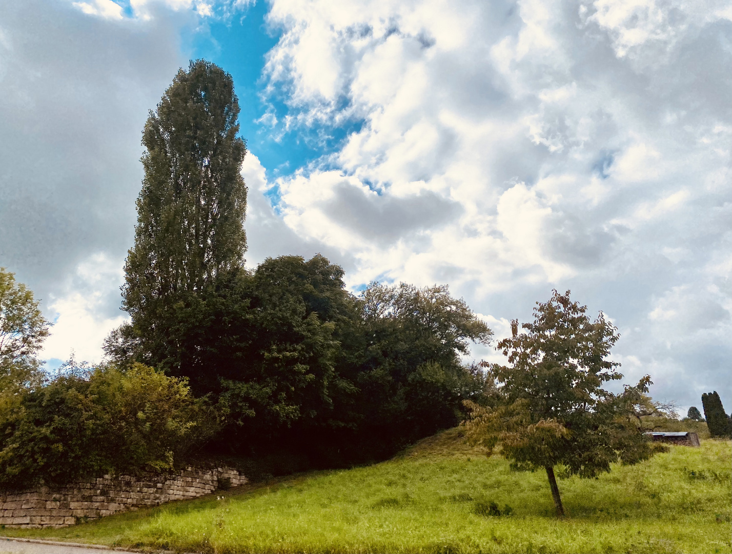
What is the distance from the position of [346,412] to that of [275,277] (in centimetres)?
1156

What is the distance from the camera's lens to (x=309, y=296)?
3084 centimetres

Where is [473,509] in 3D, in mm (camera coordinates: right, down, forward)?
(3805, 8219, 15508)

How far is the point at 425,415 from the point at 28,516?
2741 centimetres

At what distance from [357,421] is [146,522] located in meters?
20.9

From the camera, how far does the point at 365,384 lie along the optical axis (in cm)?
3450

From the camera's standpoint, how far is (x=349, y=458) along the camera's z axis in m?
33.6

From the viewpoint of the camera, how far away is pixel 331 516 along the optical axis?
47.0 ft

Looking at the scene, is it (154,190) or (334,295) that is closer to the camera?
(154,190)

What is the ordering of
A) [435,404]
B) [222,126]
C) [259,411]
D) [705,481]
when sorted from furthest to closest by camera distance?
[435,404] > [222,126] > [259,411] > [705,481]

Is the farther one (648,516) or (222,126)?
(222,126)

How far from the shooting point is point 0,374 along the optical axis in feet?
74.4

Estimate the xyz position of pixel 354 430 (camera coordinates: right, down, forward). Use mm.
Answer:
(-881, 11729, 33438)

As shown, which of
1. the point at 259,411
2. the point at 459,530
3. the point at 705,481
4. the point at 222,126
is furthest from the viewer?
the point at 222,126

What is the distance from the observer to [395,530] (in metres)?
11.1

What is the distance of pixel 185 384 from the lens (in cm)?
2323

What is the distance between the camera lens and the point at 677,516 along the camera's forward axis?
13.2 metres

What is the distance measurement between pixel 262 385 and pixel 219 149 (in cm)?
1596

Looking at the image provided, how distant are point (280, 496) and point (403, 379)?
1784cm

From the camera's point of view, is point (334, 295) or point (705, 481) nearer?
point (705, 481)

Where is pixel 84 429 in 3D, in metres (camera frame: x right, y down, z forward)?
(-10.44, 5.63, 16.22)

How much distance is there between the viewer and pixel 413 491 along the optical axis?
1952 centimetres

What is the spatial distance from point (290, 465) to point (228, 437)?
583 cm
